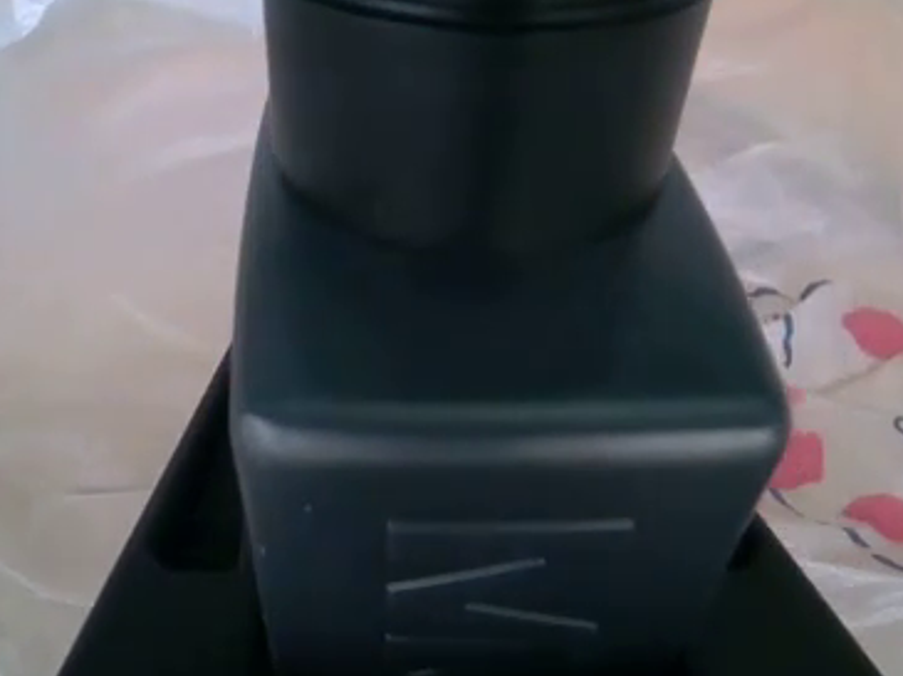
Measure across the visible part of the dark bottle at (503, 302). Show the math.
Real span ≈ 3.7 cm
Edges: (238, 302), (745, 302)
Span in pixels = 745 - 238 = 507 px
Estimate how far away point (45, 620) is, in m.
0.15
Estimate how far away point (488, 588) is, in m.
0.06
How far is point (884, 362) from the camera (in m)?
0.19
